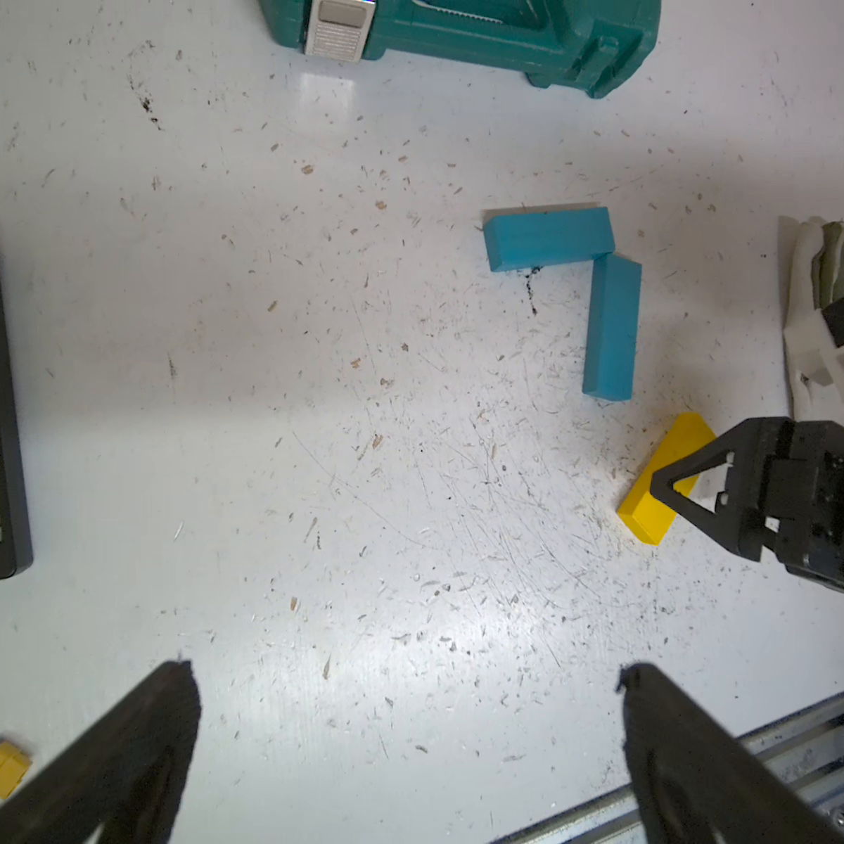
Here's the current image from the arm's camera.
- grip width for the blue block near (544, 238) (centimetres): 3
- the blue block near (544, 238) z-depth (centimetres): 30
- Euclidean the blue block near (544, 238)–the yellow block near (647, 517) (centimetres): 19
